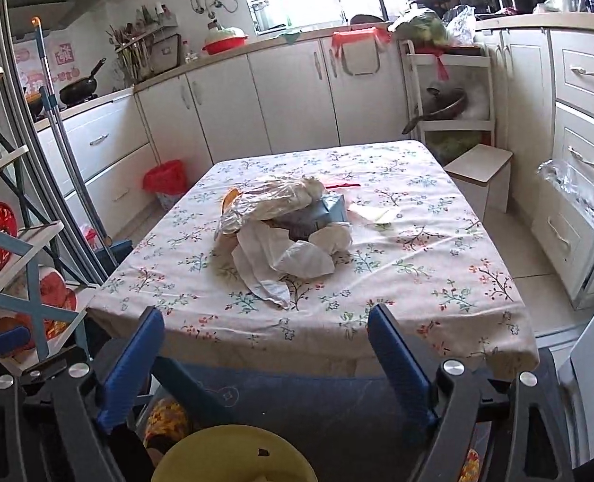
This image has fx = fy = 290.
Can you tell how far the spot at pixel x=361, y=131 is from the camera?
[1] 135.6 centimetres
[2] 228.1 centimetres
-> [1] 135.6 centimetres
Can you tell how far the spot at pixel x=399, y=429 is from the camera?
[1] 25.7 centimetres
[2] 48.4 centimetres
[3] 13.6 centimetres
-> [2] 48.4 centimetres
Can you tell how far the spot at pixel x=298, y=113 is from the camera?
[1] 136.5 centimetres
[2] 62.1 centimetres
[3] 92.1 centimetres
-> [1] 136.5 centimetres
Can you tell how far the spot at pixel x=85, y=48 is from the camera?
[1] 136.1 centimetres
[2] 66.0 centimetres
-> [1] 136.1 centimetres
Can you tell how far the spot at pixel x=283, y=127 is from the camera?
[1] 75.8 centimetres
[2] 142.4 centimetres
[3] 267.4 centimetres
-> [2] 142.4 centimetres
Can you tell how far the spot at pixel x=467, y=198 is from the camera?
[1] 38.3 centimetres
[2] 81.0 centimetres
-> [2] 81.0 centimetres
